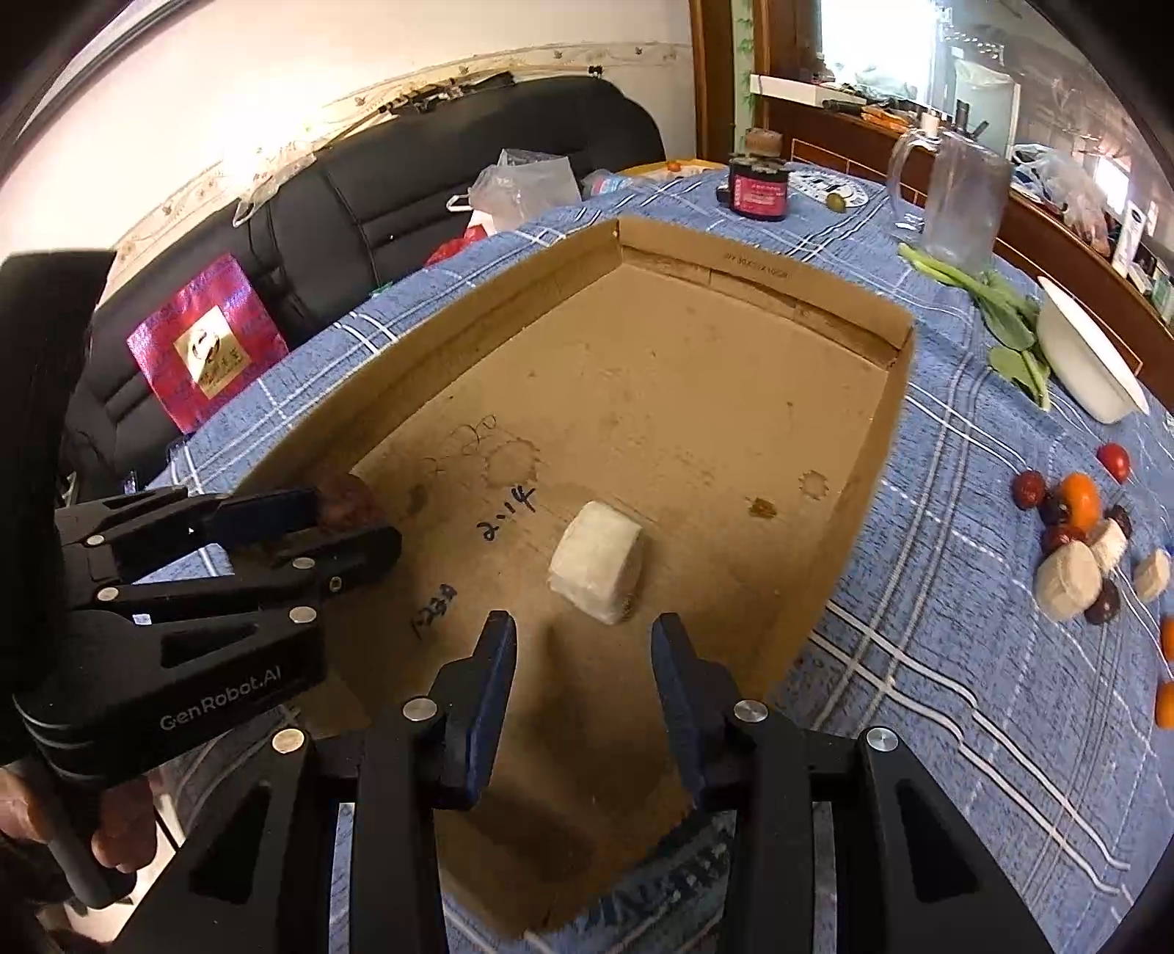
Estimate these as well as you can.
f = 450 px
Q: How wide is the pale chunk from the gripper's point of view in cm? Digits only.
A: 2.8
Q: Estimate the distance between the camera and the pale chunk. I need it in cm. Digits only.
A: 13.1
